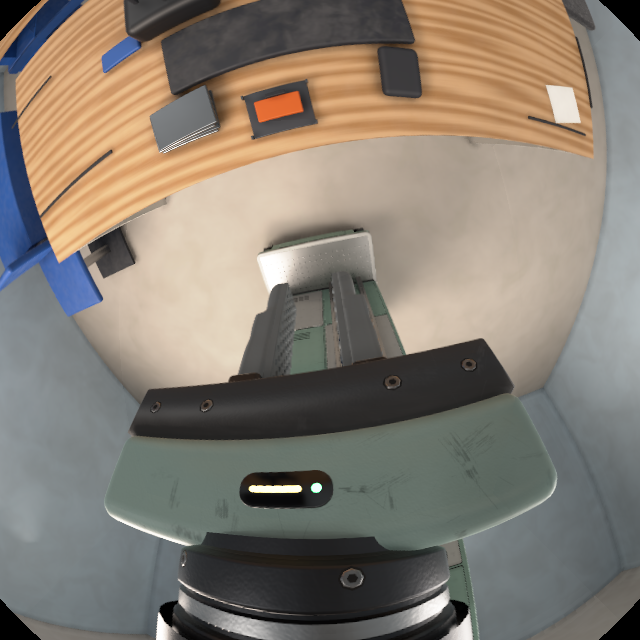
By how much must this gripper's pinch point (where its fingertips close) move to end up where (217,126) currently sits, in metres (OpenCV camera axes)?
(-0.215, -0.396, 0.253)

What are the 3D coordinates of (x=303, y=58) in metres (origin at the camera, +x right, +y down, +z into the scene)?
(-0.035, -0.551, 0.336)

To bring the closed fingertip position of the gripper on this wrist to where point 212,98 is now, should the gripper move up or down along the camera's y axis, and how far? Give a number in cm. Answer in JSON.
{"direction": "up", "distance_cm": 45.4}

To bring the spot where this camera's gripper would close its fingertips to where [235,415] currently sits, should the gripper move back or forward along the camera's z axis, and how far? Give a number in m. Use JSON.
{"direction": "back", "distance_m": 0.092}

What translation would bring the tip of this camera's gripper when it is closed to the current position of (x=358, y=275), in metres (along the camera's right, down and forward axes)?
(0.202, -0.212, 1.140)

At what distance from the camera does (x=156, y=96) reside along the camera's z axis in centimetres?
34.6

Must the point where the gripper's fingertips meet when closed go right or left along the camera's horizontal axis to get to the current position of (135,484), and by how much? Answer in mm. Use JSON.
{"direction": "left", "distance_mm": 43}

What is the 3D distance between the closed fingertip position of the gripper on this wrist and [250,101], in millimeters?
523

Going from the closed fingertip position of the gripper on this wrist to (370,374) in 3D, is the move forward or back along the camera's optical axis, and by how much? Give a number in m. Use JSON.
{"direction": "back", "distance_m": 0.089}

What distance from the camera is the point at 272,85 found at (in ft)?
1.224

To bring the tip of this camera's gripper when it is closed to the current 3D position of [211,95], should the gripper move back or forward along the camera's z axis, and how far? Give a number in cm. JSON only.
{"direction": "forward", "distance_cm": 20.8}

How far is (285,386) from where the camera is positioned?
65mm

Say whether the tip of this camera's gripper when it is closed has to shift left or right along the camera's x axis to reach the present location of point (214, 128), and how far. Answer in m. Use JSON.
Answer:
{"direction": "left", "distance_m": 0.222}

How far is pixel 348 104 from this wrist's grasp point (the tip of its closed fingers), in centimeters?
51.1

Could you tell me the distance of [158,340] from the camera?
1.735 m

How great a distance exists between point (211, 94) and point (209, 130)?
0.088 meters

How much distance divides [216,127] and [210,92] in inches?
3.54

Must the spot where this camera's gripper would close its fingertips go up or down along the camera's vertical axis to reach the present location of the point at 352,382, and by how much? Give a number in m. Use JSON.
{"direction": "down", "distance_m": 0.032}

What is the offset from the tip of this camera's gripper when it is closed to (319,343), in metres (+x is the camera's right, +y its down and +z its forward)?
(0.002, 0.106, 0.811)
